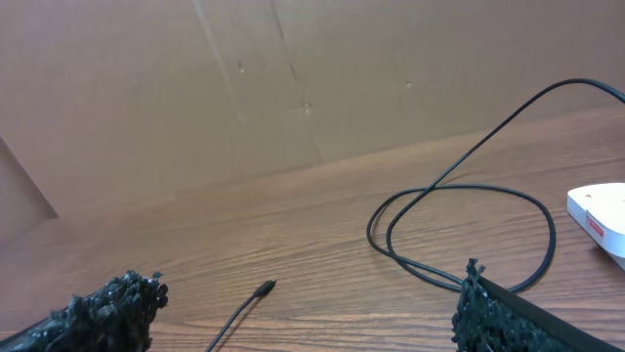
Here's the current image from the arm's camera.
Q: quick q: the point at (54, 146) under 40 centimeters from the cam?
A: Nope
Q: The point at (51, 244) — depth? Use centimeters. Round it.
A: 75
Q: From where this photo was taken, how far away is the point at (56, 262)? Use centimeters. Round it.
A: 64
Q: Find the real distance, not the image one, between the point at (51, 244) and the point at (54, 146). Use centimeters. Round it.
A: 25
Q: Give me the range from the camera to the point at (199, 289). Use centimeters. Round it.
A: 42
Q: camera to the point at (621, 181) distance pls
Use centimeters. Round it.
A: 35
